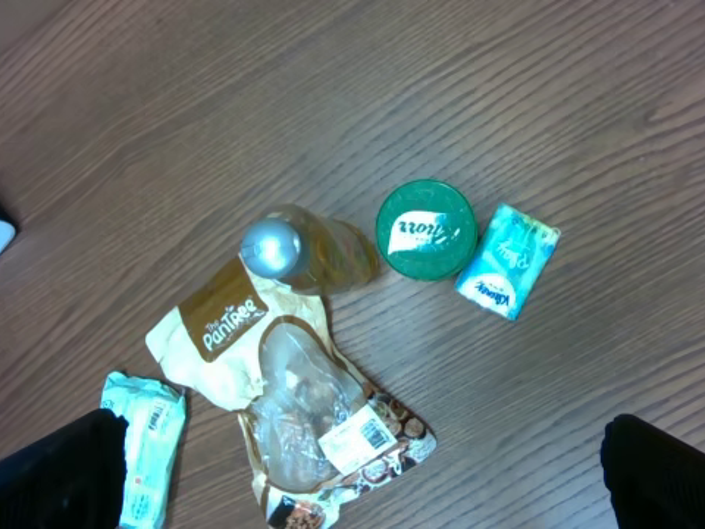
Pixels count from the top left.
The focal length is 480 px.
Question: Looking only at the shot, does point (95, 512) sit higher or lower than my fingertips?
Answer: Point (95, 512) is lower in the shot.

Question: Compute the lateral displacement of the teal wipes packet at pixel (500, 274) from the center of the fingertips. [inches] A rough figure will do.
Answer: Estimate: 4 in to the right.

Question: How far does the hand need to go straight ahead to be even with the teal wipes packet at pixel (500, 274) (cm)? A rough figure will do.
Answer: The teal wipes packet at pixel (500, 274): 25 cm.

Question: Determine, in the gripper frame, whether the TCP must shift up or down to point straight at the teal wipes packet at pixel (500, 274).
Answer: It's down in the gripper's frame.

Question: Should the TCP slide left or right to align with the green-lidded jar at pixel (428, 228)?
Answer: Right, judging by the image.

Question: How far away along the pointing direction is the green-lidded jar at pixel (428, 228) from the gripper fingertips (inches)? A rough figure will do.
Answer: Close to 8 in.

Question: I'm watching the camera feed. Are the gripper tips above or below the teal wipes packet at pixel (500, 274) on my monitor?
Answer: The gripper tips appear below the teal wipes packet at pixel (500, 274) in the photo.

